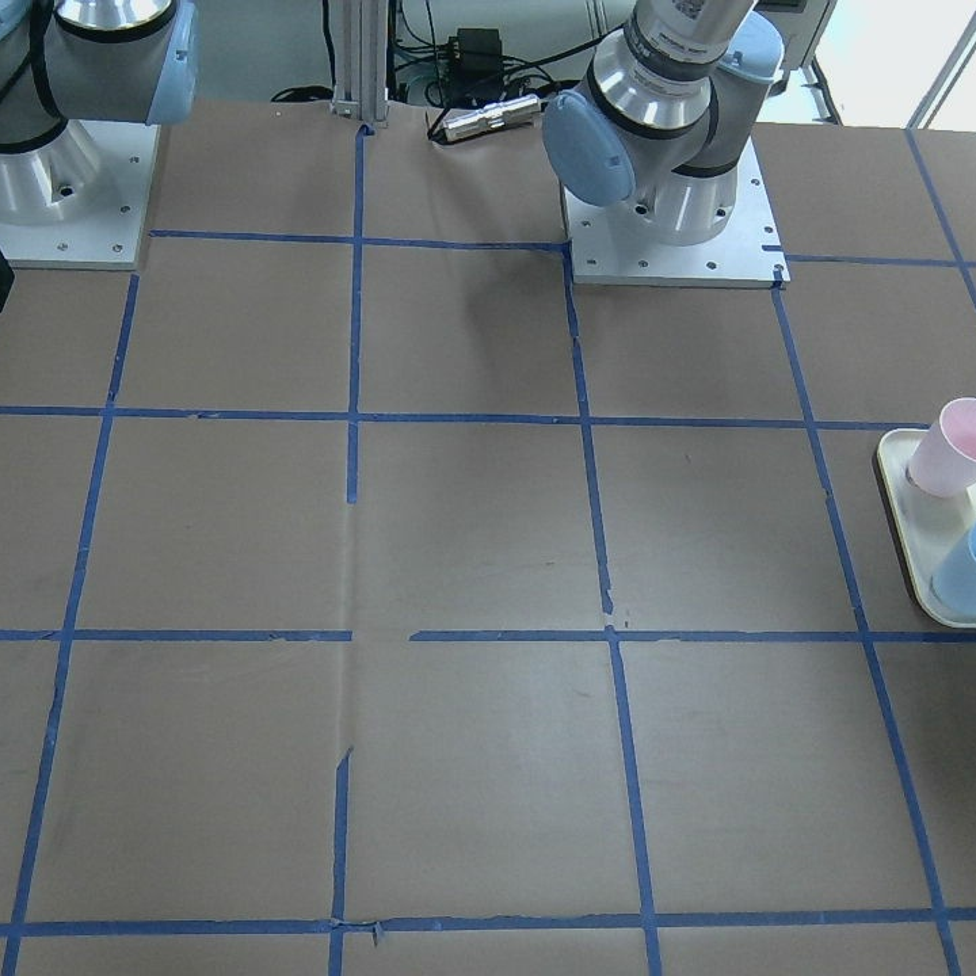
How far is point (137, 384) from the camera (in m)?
0.981
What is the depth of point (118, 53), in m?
0.890
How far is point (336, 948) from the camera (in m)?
0.727
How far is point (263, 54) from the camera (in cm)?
229.0
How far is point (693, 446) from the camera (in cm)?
97.5
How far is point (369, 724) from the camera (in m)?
0.813
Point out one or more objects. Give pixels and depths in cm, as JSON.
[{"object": "pink plastic cup", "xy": [972, 437], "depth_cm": 93.7}, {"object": "silver metal cylinder", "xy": [509, 111], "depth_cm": 118.3}, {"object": "aluminium frame post", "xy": [361, 92], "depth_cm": 116.0}, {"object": "black power adapter", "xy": [479, 46], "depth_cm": 228.4}, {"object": "cream plastic tray", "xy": [929, 526], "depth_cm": 93.6}]
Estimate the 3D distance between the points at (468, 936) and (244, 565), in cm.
37.2
